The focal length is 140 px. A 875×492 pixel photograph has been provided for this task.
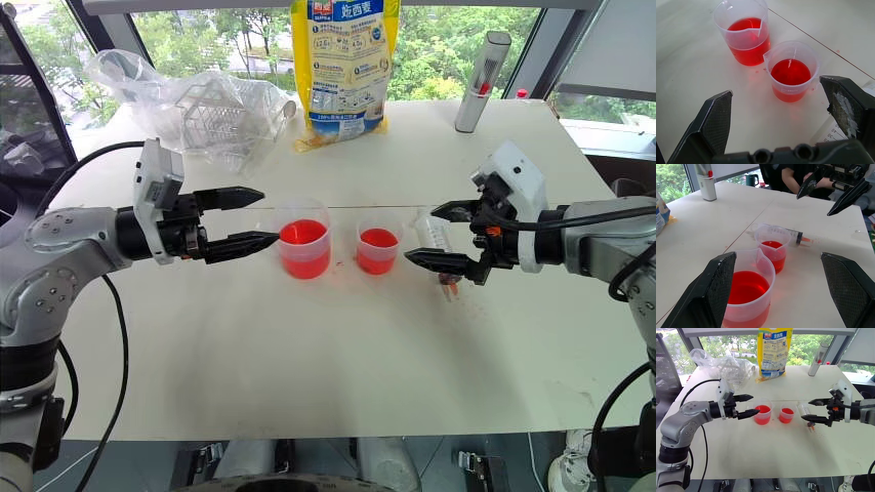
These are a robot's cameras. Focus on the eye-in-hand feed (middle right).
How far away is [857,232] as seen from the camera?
476mm

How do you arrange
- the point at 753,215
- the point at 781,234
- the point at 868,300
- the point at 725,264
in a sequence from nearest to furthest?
1. the point at 868,300
2. the point at 725,264
3. the point at 781,234
4. the point at 753,215

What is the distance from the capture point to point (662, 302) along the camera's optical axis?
25.2 centimetres

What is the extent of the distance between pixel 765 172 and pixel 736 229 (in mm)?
795

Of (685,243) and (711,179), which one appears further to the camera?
(711,179)

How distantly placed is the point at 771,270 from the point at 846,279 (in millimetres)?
153

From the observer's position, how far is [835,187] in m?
0.269

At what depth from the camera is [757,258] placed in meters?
0.231

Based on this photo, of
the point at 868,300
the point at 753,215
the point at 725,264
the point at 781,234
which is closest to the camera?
the point at 868,300

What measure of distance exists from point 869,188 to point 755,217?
0.357 meters

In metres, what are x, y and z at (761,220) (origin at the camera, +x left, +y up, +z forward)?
(0.014, 0.093, 0.498)

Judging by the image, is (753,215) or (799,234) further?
(753,215)

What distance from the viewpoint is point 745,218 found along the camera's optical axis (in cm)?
50.3

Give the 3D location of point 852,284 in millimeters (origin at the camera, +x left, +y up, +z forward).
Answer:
(-43, -19, 66)

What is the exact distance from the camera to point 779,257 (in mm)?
294

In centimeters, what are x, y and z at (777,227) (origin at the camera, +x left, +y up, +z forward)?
(-3.0, 4.6, 32.9)

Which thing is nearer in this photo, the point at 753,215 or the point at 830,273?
the point at 830,273

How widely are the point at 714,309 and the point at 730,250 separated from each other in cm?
31.7

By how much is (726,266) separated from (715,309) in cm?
2.5

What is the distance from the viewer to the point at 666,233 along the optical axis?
0.421 meters

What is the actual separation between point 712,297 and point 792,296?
0.239 metres

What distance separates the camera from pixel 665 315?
234mm

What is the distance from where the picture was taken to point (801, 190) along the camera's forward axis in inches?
10.35
